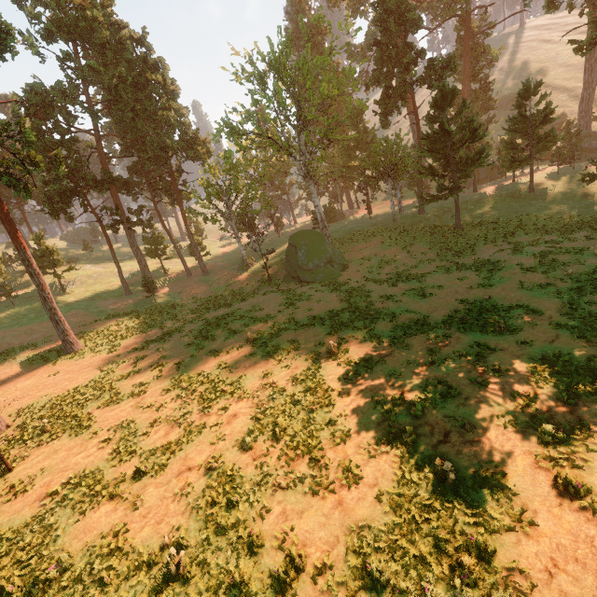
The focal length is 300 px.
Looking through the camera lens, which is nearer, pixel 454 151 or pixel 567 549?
pixel 567 549

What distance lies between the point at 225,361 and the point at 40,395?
1351 centimetres

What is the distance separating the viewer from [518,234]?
94.2 feet

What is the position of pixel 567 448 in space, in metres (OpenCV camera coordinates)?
(8.11, 4.51, 9.00)

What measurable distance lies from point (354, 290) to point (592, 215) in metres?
24.1

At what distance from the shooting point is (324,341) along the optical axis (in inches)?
725

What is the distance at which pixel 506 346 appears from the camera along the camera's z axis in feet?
47.9

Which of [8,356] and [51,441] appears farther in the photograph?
[8,356]

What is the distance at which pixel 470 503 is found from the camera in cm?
823

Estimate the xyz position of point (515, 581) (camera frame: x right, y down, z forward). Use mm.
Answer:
(4714, 6154, 6488)

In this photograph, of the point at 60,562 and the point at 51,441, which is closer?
the point at 60,562

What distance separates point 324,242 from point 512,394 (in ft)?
82.0

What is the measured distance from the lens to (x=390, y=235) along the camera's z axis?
1396 inches

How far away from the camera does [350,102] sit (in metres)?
35.8

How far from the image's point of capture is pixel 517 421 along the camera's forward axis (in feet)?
34.0

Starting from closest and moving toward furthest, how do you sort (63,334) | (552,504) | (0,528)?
1. (552,504)
2. (0,528)
3. (63,334)

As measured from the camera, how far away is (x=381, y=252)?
111 ft

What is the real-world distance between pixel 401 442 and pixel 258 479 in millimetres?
5204

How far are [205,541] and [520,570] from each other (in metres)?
8.15

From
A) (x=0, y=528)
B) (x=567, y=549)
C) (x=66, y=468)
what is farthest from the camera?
(x=66, y=468)

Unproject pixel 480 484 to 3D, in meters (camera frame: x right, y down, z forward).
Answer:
(5.26, 5.37, 8.62)

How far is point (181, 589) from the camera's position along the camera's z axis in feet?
25.9

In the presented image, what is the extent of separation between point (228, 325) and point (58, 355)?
1511 centimetres
